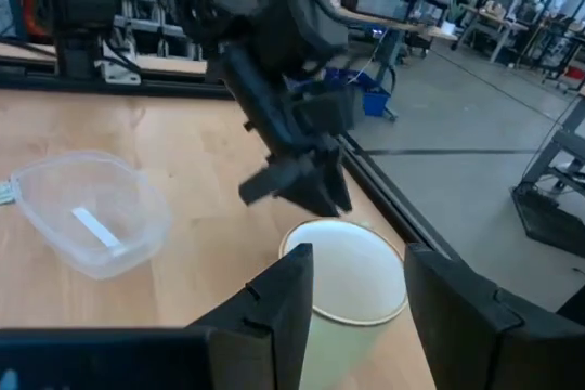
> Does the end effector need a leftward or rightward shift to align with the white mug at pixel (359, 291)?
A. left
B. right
B
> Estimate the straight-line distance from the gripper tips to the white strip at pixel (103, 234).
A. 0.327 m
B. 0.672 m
A
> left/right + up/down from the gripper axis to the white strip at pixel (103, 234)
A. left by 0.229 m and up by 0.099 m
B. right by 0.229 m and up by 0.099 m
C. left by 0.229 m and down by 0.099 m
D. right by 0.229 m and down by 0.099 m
C
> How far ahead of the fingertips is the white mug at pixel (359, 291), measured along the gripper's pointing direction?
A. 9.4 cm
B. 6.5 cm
A
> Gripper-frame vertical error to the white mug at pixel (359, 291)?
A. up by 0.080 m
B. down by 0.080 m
B
